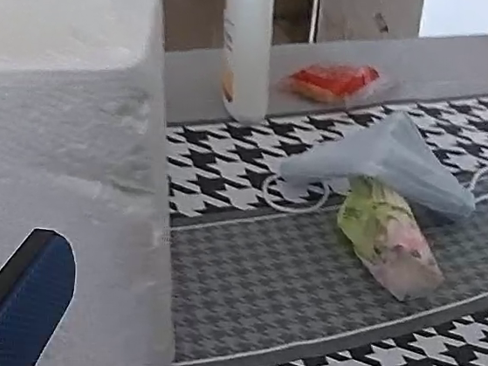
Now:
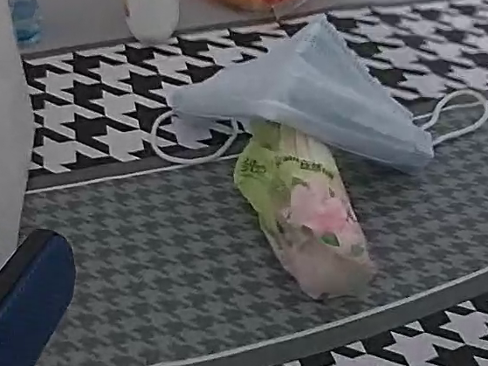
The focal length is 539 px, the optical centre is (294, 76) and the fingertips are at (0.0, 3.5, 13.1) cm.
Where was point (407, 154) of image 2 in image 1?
[458, 206]
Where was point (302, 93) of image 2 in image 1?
[391, 159]
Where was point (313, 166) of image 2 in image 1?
[399, 208]
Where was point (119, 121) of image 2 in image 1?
[234, 181]
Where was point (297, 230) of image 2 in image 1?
[390, 250]
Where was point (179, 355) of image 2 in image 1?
[308, 337]
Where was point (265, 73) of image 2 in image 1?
[364, 145]
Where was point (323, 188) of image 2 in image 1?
[407, 222]
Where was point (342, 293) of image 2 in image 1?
[418, 295]
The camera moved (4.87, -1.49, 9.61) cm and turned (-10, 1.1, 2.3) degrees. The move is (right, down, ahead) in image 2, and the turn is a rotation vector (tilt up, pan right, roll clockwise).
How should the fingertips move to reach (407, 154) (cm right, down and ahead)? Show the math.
Same point in image 1: (458, 206)
Lens distortion: too large to triangulate
Estimated depth ≈ 24.1 cm
Right of the camera = (x − centre x) × depth ÷ focal length = (407 − 294) × 24.1 ÷ 539 = 5.1 cm
Down from the camera = (y − centre y) × depth ÷ focal length = (154 − 76) × 24.1 ÷ 539 = 3.5 cm
From the fingertips = (right, down, depth) − fingertips = (5.1, 3.5, 24.1) − (0.0, 3.5, 13.1) = (5.1, 0.0, 11.0) cm
Would the fingertips close on that exact spot? no
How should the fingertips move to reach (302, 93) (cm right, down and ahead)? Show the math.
Same point in image 1: (391, 159)
Lens distortion: small
Without the rotation = (391, 159) rotated by (10, -1.1, -2.3) degrees = (381, 60)
Disparity in x = 381 − 302 = 79 px
Pixels from centre = 381 − 294 = 87 px
Depth = (focal length × move right − pixels from centre × move ahead) ÷ disparity = (539 × 4.87 − 87 × 9.61) ÷ 79 = (2624.93 − 836.07) ÷ 79 = 1788.86 ÷ 79 = 22.6 cm
Right of the camera = (x − centre x) × depth ÷ focal length = (302 − 294) × 22.6 ÷ 539 = 0.3 cm
Down from the camera = (y − centre y) × depth ÷ focal length = (93 − 76) × 22.6 ÷ 539 = 0.7 cm
From the fingertips = (right, down, depth) − fingertips = (0.3, 0.7, 22.6) − (0.0, 3.5, 13.1) = (0.3, -2.8, 9.5) cm
Would the fingertips close on that exact spot? no
